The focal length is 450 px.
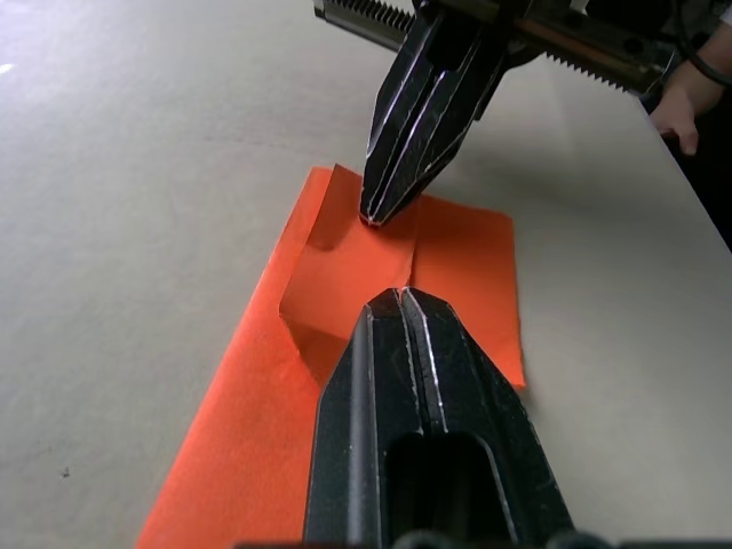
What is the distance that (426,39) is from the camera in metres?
0.142

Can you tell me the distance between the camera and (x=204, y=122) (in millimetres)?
180

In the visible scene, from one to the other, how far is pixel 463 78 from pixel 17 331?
5.48 inches

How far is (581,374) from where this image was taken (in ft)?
0.400

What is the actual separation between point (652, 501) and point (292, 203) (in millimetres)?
125

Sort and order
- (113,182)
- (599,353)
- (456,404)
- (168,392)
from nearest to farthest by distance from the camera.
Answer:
1. (456,404)
2. (168,392)
3. (599,353)
4. (113,182)

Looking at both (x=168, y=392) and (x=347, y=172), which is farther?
(x=347, y=172)

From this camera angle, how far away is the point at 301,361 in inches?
4.11

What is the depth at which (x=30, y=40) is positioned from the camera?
0.212 m

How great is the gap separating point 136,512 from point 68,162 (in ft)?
0.406

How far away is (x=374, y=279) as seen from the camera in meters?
0.126

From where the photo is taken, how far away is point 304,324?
11.1 cm

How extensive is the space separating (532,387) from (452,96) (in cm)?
8.7

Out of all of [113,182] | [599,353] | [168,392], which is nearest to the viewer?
[168,392]

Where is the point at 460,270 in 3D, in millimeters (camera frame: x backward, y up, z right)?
(-139, 1, 29)

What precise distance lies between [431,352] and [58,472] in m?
0.079

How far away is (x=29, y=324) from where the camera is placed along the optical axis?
0.357 feet

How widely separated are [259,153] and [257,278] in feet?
0.209

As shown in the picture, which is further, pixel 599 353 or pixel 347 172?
pixel 347 172

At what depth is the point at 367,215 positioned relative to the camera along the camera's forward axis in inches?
5.53

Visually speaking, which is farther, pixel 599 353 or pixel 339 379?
pixel 599 353

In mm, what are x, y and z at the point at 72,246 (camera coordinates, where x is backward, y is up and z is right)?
(-126, 8, -84)

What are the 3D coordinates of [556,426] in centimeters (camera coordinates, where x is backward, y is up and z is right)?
(-11.0, -3.8, 4.7)
